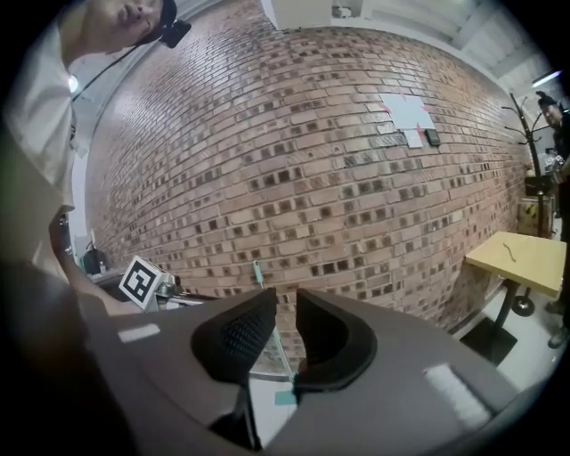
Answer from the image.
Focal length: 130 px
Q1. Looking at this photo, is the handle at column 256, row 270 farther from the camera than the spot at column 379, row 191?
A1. Yes.

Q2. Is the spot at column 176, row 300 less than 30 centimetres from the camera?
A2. Yes.

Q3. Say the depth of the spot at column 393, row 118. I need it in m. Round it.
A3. 0.43 metres.

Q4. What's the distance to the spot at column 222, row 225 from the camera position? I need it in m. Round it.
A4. 0.61 metres.

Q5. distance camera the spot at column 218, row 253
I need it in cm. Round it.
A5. 63 centimetres.

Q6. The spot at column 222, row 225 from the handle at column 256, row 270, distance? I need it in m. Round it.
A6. 0.27 metres.

